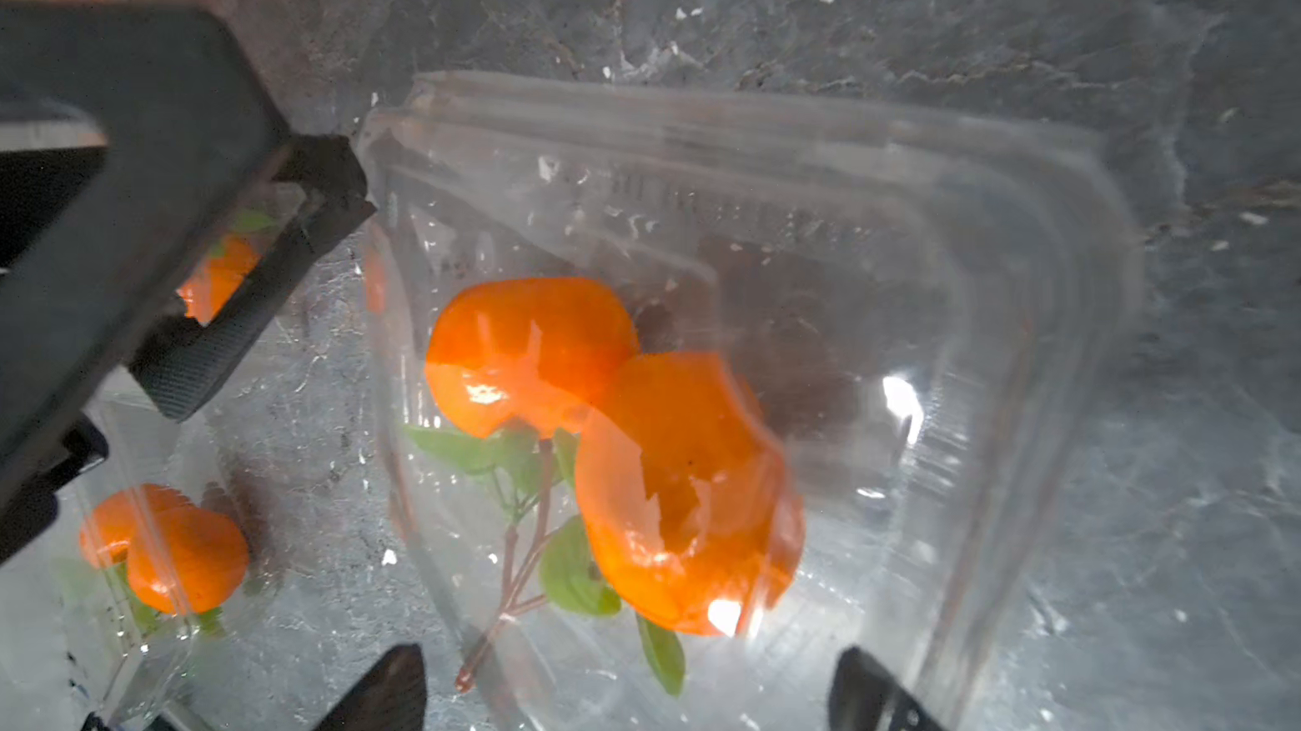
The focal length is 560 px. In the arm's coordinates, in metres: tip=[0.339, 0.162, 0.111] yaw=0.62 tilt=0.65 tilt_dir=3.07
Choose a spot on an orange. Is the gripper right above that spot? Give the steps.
Orange: pixel (673, 546)
Going straight down, the gripper lands at: (729, 577)
Error right in the image ~ -0.012 m
Error up in the image ~ 0.006 m
Image right, in the arm's axes = (cos(yaw), sin(yaw)) = (cos(0.62), sin(0.62)) = (0.814, 0.581)
Image up, in the arm's axes = (-sin(yaw), cos(yaw)) = (-0.581, 0.814)
Move = error right * image right + error up * image up = -0.012 * (0.814, 0.581) + 0.006 * (-0.581, 0.814) = (-0.013, -0.002) m
Target = tip + move = (0.339, 0.162) + (-0.013, -0.002) = (0.326, 0.160) m
Distance to move = sqrt((-0.013)**2 + (-0.002)**2) = 0.013 m
Lined up (within 0.02 m)? 0.013 < 0.02, so yes
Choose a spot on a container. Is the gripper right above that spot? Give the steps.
Container: pixel (901, 327)
Going straight down, the gripper lands at: (729, 577)
Error right in the image ~ 0.029 m
Error up in the image ~ 0.054 m
Image right, in the arm's axes = (cos(yaw), sin(yaw)) = (cos(0.62), sin(0.62)) = (0.814, 0.581)
Image up, in the arm's axes = (-sin(yaw), cos(yaw)) = (-0.581, 0.814)
Move = error right * image right + error up * image up = 0.029 * (0.814, 0.581) + 0.054 * (-0.581, 0.814) = (-0.008, 0.061) m
Target = tip + move = (0.339, 0.162) + (-0.008, 0.061) = (0.331, 0.223) m
Distance to move = sqrt((-0.008)**2 + 0.061**2) = 0.062 m
Lined up (within 0.02 m)? 0.062 >= 0.02, so no
